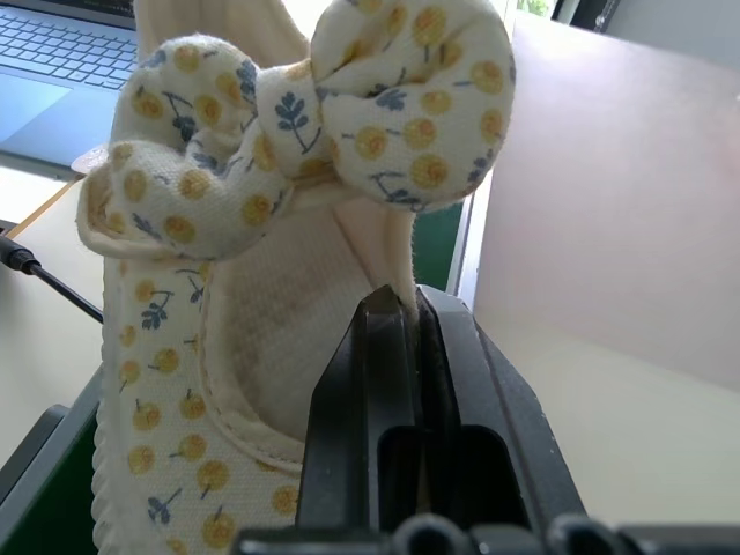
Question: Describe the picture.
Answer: A black gripper holds a cream shoe with a bow and a yellow and blue print, with part of a laptop and a pale surface behind it.

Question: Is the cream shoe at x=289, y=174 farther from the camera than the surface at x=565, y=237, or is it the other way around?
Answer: surface at x=565, y=237

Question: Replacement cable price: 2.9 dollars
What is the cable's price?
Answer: 2.9 dollars

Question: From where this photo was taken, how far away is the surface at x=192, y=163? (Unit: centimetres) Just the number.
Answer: 7.6

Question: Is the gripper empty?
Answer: No, it isn't empty.

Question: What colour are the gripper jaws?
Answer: The gripper jaws are black.

